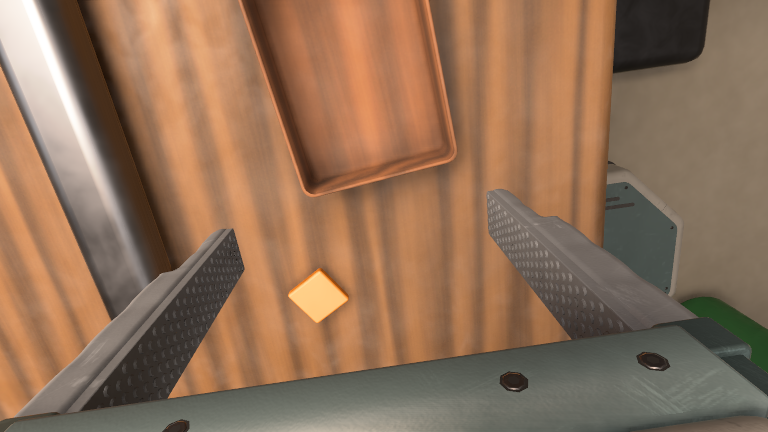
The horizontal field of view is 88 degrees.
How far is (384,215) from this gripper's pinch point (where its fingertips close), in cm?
18.3

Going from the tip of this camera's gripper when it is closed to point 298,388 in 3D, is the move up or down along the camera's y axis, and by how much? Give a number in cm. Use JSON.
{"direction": "down", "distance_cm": 2.4}

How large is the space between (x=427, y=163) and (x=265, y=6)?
0.594 ft

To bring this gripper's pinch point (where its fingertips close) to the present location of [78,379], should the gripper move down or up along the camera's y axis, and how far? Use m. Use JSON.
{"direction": "down", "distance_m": 0.034}

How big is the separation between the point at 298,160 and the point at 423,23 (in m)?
0.15

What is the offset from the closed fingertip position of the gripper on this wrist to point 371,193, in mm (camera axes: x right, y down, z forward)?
(-1, -29, 174)

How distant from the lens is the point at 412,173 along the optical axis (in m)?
0.38

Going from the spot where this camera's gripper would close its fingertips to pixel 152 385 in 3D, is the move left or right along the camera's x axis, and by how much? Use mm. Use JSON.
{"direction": "left", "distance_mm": 59}

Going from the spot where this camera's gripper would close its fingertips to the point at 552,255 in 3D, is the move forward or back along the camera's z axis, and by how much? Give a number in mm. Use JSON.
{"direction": "back", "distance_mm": 75}

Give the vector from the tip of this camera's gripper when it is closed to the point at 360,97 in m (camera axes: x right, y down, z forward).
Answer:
(-0.010, -0.111, 0.142)

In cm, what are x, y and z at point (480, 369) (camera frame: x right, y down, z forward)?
(1.7, 2.8, 7.3)

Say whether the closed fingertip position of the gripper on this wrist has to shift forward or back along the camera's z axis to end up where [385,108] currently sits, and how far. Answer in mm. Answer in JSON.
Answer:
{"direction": "forward", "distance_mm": 146}

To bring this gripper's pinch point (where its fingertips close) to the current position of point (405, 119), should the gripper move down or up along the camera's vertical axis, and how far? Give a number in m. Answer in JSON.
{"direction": "up", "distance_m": 0.094}

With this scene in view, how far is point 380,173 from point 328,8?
139 mm

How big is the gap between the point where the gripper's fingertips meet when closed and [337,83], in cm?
18.5

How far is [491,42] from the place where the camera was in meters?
0.34

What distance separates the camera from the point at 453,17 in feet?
1.10

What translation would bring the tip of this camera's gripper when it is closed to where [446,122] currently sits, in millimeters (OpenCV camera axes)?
(61, -83, 116)

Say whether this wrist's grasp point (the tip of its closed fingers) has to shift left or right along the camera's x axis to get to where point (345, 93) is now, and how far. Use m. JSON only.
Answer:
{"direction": "left", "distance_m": 0.023}

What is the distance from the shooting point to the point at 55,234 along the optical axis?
38.0 centimetres
